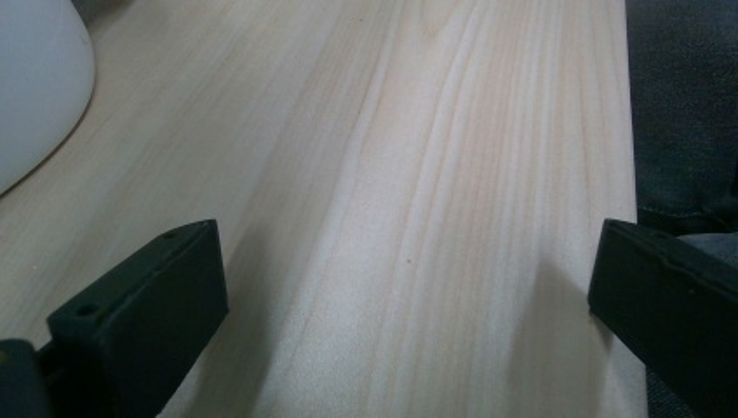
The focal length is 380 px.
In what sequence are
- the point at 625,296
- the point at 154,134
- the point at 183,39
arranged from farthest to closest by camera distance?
1. the point at 183,39
2. the point at 154,134
3. the point at 625,296

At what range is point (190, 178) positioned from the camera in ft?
0.37

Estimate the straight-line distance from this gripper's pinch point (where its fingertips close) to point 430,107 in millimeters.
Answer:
45

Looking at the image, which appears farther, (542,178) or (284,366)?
(542,178)

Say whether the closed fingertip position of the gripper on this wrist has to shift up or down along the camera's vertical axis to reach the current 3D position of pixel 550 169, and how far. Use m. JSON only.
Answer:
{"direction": "up", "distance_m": 0.020}

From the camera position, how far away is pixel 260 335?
9.2cm

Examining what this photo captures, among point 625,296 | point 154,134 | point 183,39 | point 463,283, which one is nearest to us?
point 625,296

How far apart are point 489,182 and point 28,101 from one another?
131 millimetres

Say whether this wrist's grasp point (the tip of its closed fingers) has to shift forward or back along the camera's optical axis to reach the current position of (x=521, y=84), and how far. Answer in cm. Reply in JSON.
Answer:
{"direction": "forward", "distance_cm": 1.9}

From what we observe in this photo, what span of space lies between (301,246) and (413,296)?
0.03m

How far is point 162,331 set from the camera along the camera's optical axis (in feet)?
0.20

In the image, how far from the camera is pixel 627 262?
0.242 feet

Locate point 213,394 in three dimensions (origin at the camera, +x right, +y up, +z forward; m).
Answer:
(-0.036, -0.043, 0.086)

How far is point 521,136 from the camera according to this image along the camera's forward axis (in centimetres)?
12.2

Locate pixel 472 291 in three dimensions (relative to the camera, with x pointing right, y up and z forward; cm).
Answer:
(2.7, -2.1, 9.8)

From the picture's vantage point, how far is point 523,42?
0.14 m

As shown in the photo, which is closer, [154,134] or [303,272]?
[303,272]

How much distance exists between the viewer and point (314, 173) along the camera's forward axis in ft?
0.38

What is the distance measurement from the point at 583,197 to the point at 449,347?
6.1cm

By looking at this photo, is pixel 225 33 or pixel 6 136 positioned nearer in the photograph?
pixel 6 136

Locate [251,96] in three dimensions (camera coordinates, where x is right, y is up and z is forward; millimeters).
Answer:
(-40, 38, 128)

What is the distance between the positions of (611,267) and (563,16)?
0.12m

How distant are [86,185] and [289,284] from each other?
2.75 inches

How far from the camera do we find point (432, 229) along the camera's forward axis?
0.349 ft

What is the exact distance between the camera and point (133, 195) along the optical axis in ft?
0.36

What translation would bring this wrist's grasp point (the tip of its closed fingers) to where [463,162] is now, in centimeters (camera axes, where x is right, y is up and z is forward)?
(2.0, 2.2, 0.3)

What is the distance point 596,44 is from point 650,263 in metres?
0.11
